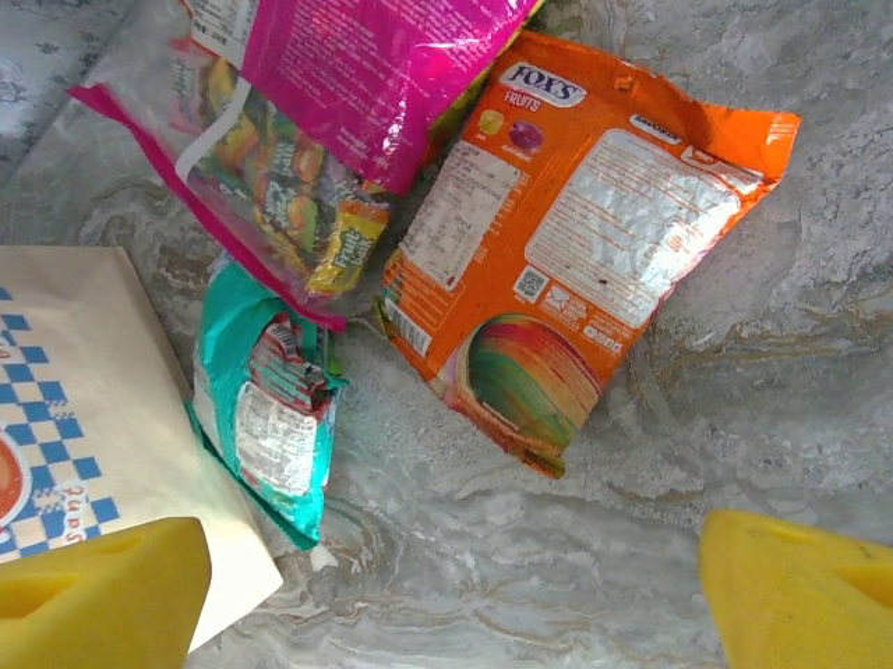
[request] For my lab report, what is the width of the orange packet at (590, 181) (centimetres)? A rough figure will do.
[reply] roughly 16 centimetres
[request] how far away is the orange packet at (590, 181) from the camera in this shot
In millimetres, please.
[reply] roughly 209 millimetres
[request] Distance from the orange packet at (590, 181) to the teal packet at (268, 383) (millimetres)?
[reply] roughly 182 millimetres
